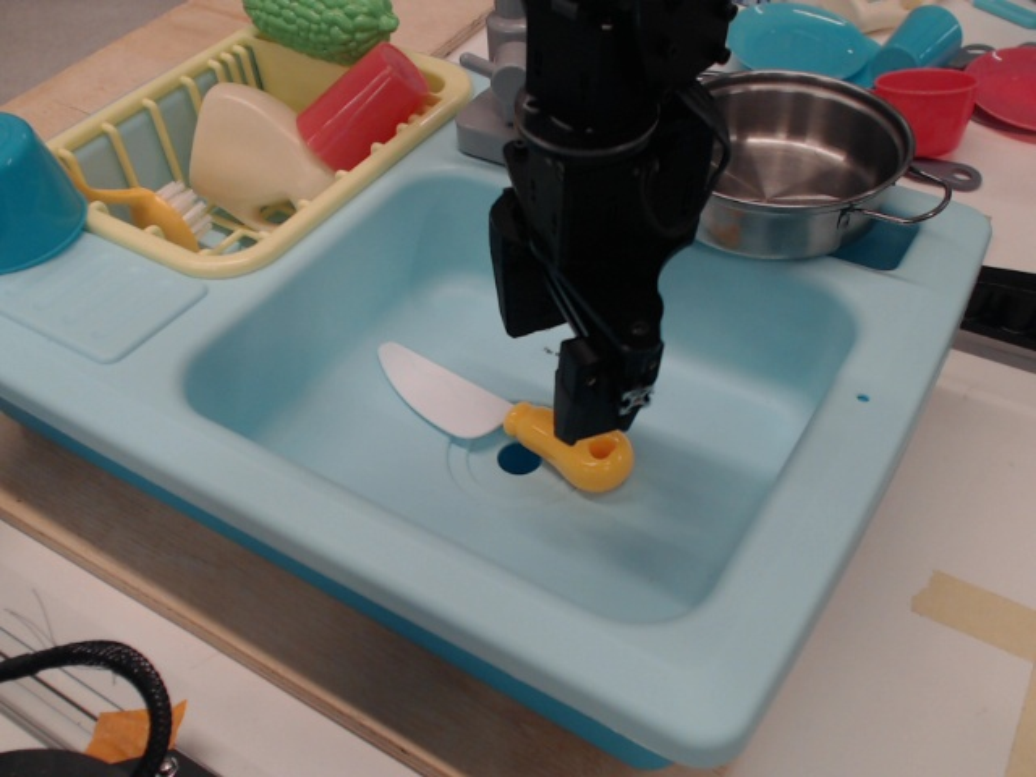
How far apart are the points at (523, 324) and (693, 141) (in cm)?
11.2
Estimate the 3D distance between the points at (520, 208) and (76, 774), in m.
0.21
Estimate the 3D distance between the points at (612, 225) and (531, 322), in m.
0.09
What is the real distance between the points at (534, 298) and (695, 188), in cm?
8.7
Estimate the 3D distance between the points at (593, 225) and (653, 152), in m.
0.03
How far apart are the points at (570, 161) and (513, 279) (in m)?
0.09
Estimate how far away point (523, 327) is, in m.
0.36
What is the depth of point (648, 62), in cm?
23.9
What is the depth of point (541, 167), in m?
0.28
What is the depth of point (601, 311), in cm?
27.9
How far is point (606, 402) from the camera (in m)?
0.32
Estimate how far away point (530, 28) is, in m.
0.25
